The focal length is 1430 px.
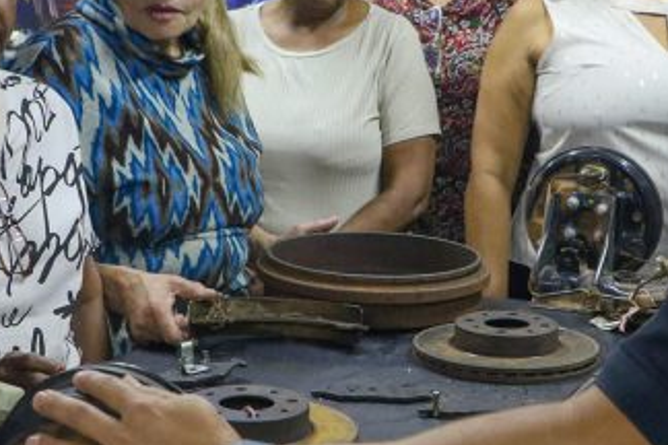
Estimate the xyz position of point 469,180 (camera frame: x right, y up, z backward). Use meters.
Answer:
(0.33, 0.10, -3.49)

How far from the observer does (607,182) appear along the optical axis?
9.60 ft

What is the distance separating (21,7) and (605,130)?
306cm

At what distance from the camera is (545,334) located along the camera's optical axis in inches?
94.6

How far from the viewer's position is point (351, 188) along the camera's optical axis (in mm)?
3407

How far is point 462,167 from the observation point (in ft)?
11.7

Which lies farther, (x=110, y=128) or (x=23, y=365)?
(x=110, y=128)

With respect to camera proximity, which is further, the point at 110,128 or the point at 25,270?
the point at 110,128

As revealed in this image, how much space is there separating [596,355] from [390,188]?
109cm

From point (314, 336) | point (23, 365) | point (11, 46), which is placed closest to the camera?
point (23, 365)

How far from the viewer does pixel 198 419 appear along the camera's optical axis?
4.87 ft

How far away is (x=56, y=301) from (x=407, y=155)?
50.4 inches

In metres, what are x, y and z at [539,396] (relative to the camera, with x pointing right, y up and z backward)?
(0.32, -0.27, -2.25)

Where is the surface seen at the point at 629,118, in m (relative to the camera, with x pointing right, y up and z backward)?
(0.67, 0.23, -3.19)

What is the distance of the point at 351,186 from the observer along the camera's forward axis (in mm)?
3407

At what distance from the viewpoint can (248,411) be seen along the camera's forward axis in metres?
1.91

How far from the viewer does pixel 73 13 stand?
2892 mm

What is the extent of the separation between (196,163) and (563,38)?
993 mm

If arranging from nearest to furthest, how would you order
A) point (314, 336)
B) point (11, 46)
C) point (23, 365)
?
point (23, 365) < point (314, 336) < point (11, 46)

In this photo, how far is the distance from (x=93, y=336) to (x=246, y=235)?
1.50 ft

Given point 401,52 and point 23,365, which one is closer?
point 23,365

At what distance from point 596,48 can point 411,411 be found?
4.56 ft

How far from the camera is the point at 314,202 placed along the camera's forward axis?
3386 millimetres
